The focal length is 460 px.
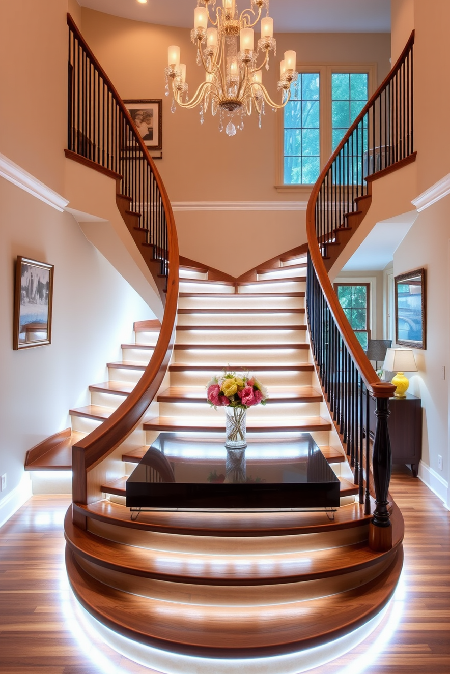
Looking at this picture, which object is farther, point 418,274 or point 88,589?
point 418,274

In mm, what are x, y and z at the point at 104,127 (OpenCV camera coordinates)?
(-1293, -2250, 4861)

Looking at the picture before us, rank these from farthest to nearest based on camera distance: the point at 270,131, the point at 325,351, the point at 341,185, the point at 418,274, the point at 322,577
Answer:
the point at 270,131 → the point at 341,185 → the point at 418,274 → the point at 325,351 → the point at 322,577

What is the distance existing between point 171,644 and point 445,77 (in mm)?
4677

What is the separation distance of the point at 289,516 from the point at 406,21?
18.7ft

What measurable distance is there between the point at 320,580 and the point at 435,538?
1412mm

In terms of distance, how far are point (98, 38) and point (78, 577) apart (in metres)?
7.20

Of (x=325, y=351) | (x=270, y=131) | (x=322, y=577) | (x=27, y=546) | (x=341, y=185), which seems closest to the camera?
(x=322, y=577)

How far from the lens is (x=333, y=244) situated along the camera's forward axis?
5343 mm

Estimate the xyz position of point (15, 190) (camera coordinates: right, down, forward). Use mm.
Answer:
(-1667, -1164, 3626)

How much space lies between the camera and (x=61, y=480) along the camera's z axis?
4.10 m

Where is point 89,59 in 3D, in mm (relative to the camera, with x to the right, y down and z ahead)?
(-1464, -3001, 4892)

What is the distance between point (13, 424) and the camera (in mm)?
3739

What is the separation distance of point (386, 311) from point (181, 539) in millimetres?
5743

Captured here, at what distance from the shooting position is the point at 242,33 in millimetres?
3784

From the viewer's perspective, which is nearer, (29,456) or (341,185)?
(29,456)

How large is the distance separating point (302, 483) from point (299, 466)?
0.24 metres

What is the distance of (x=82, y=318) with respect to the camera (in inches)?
200

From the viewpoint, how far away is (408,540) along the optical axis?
3359 mm

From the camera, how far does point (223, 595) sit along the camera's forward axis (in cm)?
242

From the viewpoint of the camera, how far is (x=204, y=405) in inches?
149

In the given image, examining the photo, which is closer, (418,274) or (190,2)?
(418,274)

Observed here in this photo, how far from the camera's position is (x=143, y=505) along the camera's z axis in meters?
2.64
